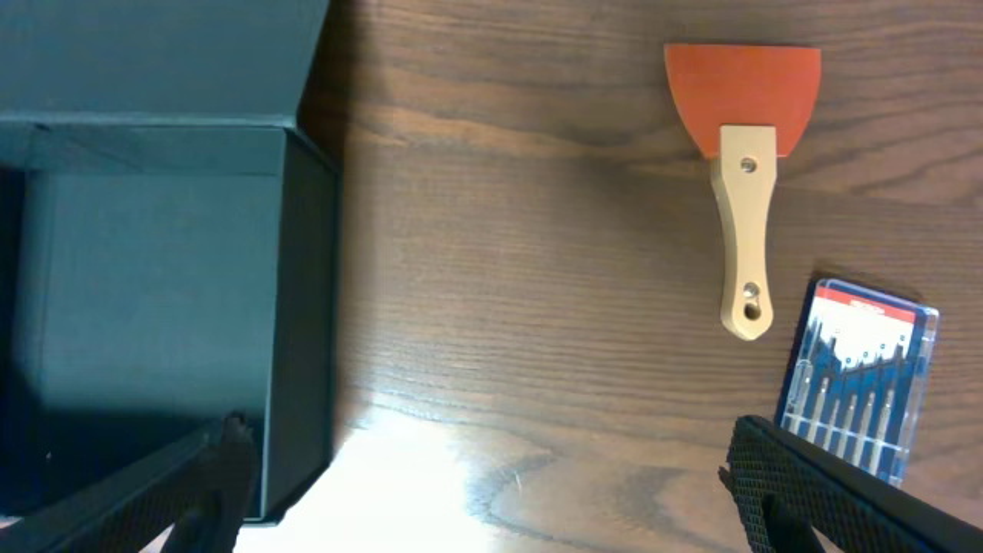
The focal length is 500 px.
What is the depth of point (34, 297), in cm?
30.1
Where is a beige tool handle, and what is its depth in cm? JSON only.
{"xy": [745, 162], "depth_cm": 29.8}
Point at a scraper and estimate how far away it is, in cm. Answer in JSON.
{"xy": [745, 86], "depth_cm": 30.1}
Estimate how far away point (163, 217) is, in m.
0.305
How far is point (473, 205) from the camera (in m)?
0.310
